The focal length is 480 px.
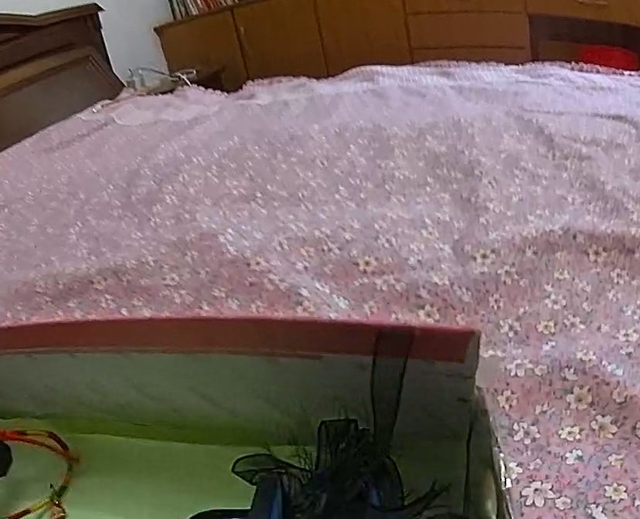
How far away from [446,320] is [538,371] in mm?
60

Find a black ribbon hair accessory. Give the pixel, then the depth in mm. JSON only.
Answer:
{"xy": [334, 475], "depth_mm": 113}

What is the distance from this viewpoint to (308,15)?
1.912m

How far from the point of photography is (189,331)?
0.133 m

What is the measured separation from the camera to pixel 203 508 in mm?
162

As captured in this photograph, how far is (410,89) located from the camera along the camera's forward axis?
82.3 cm

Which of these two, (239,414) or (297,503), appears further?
(239,414)

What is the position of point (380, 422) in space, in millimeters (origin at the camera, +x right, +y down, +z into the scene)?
(18, 47, 132)

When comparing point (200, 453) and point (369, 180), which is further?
point (369, 180)

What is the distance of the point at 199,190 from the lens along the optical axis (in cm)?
43.2

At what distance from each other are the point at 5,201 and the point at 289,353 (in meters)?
0.646

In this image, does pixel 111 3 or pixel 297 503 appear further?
pixel 111 3

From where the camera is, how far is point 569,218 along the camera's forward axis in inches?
10.69

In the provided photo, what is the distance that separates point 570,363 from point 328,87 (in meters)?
0.897

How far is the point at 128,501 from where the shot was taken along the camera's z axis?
0.563ft

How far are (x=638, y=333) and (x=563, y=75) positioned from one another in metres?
0.832

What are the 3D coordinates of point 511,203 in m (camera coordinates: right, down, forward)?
(0.126, -0.042, 0.300)

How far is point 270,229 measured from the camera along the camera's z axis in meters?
0.339
